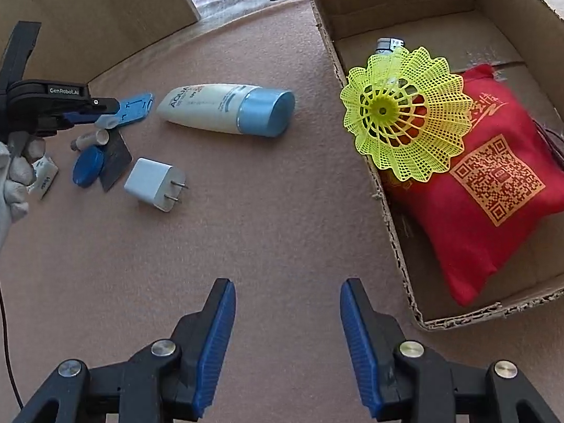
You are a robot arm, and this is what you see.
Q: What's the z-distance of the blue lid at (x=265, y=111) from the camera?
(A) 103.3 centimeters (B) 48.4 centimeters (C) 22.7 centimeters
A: C
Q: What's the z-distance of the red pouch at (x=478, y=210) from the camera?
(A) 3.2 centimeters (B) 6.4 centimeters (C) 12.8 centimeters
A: C
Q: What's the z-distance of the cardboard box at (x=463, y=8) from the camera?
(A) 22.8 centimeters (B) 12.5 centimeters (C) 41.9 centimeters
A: A
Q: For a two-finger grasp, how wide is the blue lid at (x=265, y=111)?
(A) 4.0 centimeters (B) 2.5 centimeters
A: A
